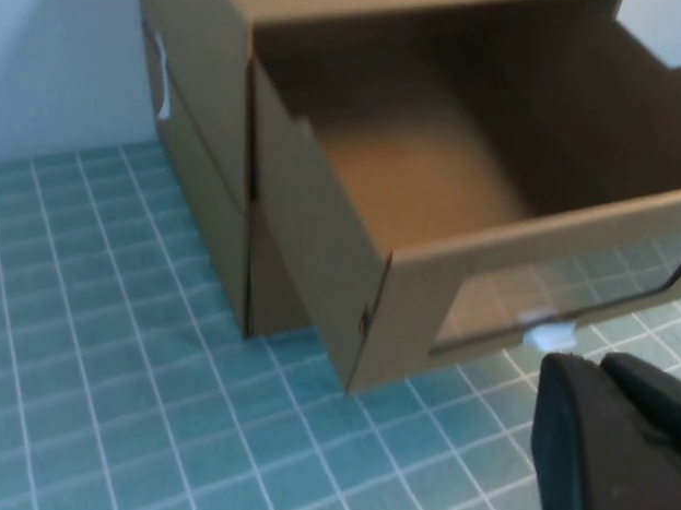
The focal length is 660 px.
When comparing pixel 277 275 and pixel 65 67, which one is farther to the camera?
pixel 65 67

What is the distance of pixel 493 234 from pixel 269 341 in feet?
0.984

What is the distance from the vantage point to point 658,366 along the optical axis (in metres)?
0.575

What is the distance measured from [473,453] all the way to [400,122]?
0.874 ft

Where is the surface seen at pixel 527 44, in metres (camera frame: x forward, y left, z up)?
(0.565, -0.157, 0.178)

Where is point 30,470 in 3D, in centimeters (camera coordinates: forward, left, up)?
(45.4, 21.2, -14.8)

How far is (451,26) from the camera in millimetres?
616

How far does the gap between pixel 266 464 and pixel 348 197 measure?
25.3 cm

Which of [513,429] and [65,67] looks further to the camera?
[65,67]

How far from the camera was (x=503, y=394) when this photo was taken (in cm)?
53.7

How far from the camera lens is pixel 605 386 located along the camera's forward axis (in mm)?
101

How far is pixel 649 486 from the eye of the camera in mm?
73

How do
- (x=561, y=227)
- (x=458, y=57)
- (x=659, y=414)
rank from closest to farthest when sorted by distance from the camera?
(x=659, y=414) < (x=561, y=227) < (x=458, y=57)

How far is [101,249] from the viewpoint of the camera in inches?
24.50

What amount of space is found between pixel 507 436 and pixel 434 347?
0.581 feet

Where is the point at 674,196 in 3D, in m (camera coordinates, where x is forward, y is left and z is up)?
(0.339, -0.169, 0.030)

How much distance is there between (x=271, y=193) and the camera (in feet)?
1.353

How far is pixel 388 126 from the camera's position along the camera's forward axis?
54.1 centimetres

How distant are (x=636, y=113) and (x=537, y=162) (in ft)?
0.266

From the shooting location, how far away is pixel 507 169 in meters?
0.527

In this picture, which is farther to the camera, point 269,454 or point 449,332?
point 269,454

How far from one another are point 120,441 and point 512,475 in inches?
11.18

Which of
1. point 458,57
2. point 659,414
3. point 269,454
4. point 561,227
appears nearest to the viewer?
point 659,414
